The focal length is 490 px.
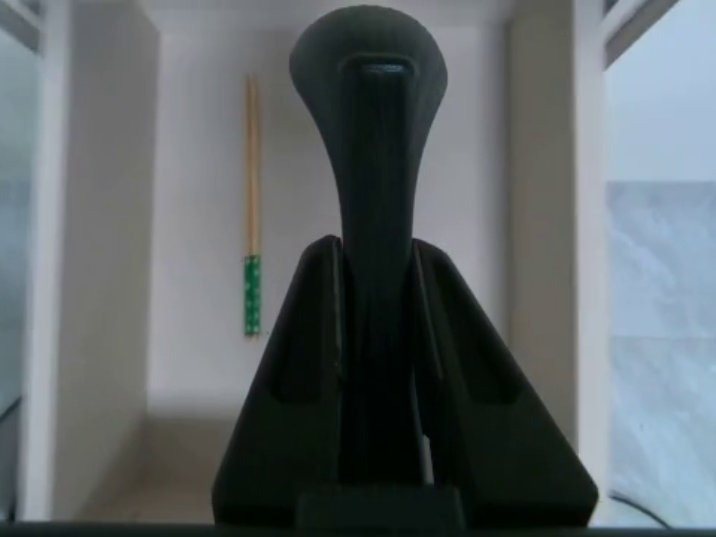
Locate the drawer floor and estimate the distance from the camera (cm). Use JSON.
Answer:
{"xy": [460, 224], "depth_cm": 41.5}

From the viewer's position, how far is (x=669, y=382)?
72.1 cm

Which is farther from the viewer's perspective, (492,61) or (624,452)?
(624,452)

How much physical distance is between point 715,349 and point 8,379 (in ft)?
3.590

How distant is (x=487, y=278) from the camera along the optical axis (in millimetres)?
416

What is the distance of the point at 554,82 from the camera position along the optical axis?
314mm

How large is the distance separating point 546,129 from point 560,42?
0.052m

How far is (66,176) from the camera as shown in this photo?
0.944ft

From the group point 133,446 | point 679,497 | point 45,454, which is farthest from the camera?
point 679,497

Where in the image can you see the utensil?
(366, 103)

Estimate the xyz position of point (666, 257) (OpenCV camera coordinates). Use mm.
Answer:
(458, -17, 742)

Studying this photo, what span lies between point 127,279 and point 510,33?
36.0cm

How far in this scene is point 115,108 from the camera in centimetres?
34.3

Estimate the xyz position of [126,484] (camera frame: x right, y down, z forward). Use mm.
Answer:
(-189, 176, 388)

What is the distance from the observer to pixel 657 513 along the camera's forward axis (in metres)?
0.723

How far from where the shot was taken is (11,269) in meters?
0.764

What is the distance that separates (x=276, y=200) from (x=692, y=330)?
65.5 centimetres

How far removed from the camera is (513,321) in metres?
0.402

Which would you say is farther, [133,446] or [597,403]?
[133,446]
